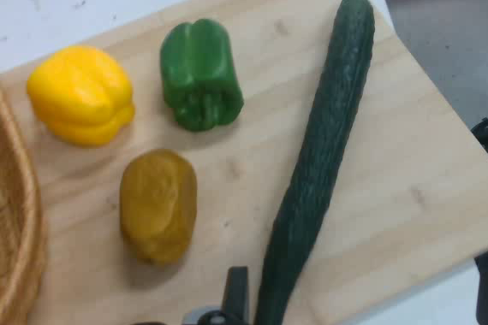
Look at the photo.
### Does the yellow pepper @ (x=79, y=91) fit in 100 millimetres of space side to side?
Yes

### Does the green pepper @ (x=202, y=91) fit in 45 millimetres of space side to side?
No

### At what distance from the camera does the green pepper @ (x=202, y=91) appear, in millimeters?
About 418 millimetres

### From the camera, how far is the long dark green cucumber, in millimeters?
About 378 millimetres

